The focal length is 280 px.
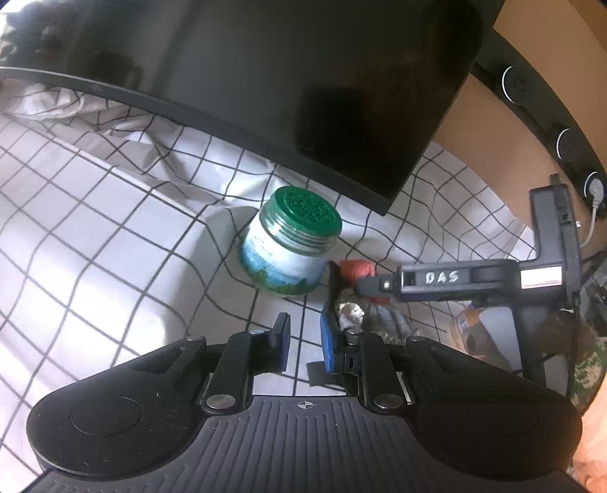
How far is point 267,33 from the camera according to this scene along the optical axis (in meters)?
0.20

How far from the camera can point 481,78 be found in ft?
0.95

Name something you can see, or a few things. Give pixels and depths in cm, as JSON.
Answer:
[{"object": "green-lidded jar", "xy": [290, 248], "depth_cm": 22.0}, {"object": "dark monitor", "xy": [288, 87], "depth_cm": 22.4}, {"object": "white cloth", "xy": [95, 212], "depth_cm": 17.3}]

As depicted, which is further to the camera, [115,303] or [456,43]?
[456,43]

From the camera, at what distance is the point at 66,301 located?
13.8cm

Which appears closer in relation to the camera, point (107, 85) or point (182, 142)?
point (107, 85)

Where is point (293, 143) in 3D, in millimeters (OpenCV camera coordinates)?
(-10, -100, 251)

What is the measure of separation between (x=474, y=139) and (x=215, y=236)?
1.258 ft

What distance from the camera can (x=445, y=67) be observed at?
0.20m

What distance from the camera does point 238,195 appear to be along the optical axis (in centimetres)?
32.0

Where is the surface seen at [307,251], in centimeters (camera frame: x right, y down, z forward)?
(0.3, 0.0, 22.4)

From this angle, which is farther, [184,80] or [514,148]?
[514,148]

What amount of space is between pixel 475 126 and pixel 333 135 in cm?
25.7

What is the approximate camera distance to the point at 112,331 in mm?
145

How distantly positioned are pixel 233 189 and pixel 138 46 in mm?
206

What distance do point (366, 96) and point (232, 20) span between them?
5.66 inches

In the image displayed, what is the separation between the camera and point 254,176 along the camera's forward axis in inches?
12.96

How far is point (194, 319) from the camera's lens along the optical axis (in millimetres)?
192
